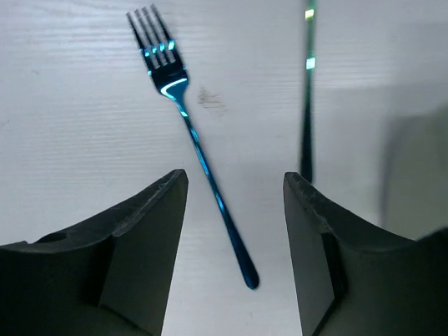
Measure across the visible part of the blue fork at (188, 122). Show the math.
Actual size ≈ 22.1 cm
Endpoints: (141, 8), (256, 288)
Size in pixels = √((256 − 141)² + (288 − 8)²) = 303 px
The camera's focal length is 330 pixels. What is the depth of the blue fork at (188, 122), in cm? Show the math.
Depth = focal length × actual size / size in pixels = 330 × 22.1 / 303 = 24.1 cm
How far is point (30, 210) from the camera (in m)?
0.223
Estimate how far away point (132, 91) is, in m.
0.220
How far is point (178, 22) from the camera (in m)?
0.217
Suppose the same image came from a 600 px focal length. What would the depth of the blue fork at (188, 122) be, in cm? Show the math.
Depth = focal length × actual size / size in pixels = 600 × 22.1 / 303 = 43.8 cm
